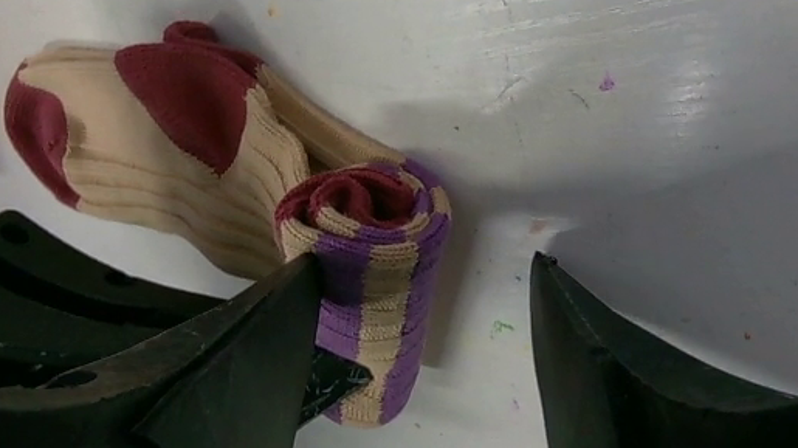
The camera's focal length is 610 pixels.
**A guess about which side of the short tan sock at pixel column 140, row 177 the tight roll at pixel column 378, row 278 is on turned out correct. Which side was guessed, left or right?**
right

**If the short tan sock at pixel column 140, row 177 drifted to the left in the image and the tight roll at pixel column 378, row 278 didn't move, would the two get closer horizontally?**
no

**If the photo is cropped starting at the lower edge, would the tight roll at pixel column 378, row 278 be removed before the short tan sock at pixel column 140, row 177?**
yes

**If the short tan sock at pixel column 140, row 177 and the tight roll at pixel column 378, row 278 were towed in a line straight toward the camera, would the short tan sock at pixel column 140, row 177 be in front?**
no

